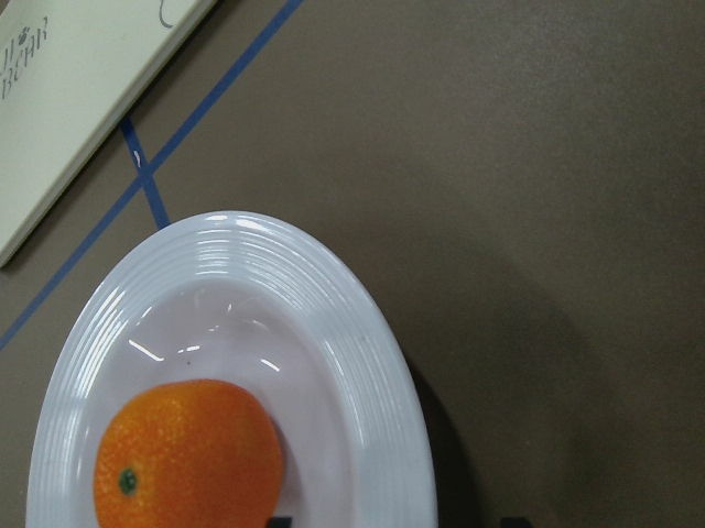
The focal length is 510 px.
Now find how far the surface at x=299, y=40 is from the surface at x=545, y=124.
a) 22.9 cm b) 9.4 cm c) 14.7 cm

c

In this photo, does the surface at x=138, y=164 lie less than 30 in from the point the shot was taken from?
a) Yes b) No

a

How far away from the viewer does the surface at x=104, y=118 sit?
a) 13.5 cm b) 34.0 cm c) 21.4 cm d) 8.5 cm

b

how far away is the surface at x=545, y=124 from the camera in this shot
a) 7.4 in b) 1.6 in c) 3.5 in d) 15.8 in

a

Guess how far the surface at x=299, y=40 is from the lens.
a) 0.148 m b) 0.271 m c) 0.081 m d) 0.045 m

b

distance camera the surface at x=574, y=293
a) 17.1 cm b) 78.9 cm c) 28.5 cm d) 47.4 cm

a

